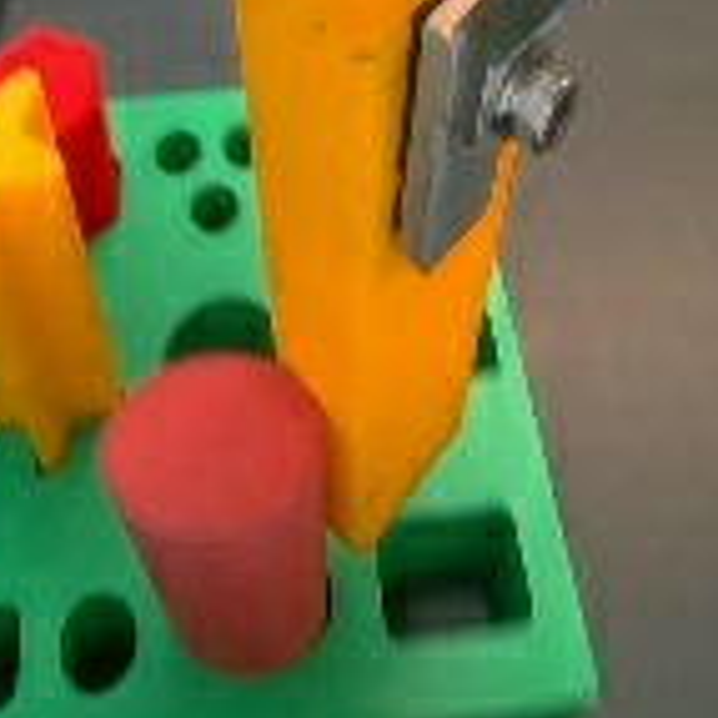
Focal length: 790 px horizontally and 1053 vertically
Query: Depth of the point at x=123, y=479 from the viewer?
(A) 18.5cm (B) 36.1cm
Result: A
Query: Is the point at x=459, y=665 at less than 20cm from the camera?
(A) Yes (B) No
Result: B
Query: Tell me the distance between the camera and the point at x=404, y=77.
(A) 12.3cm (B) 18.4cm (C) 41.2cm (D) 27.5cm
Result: A
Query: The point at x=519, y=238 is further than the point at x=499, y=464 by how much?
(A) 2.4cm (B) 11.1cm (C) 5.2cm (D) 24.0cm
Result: B
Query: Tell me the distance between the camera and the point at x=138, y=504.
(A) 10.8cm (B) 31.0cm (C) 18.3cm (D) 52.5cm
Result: C
